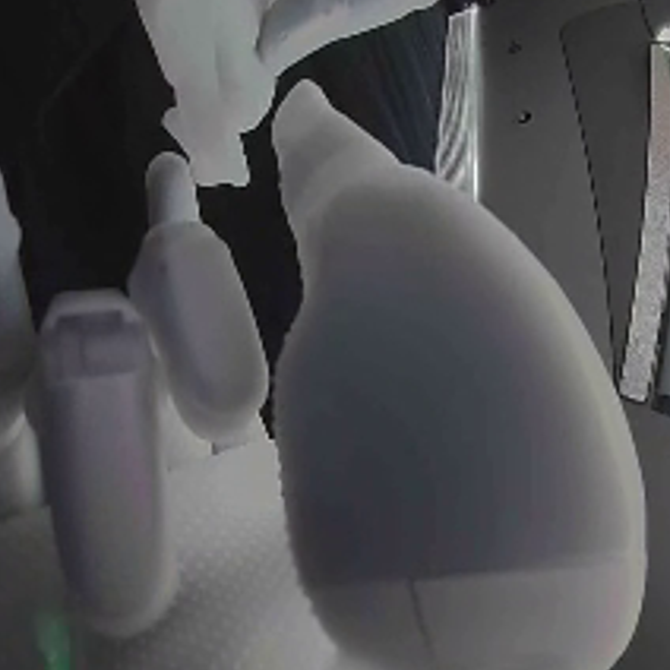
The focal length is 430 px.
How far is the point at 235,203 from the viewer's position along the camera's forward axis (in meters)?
0.809

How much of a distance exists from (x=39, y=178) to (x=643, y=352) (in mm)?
739

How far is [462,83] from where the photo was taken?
2.095 meters

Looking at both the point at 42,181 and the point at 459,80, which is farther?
the point at 459,80

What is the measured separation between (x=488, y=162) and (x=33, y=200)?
1846mm

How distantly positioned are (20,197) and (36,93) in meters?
0.117

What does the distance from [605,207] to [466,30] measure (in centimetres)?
134.6

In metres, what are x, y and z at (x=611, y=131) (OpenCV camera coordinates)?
(1.263, -0.675, 1.604)

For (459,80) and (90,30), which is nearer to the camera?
(90,30)

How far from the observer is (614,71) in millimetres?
1697

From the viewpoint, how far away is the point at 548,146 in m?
1.722

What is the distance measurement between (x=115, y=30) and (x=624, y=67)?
223.4cm

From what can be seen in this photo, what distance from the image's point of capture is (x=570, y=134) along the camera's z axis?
169.1cm

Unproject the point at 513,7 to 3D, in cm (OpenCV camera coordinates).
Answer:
(114.8, -155.0, 217.0)

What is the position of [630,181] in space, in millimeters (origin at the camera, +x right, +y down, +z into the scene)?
(1239, -455, 1491)

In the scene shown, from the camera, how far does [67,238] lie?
1.564ft

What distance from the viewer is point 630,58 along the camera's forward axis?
1678 millimetres

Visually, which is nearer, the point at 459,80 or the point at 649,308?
the point at 649,308

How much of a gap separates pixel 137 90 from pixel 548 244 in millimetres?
1536

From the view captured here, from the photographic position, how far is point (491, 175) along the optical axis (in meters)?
1.800

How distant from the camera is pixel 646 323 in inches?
16.29
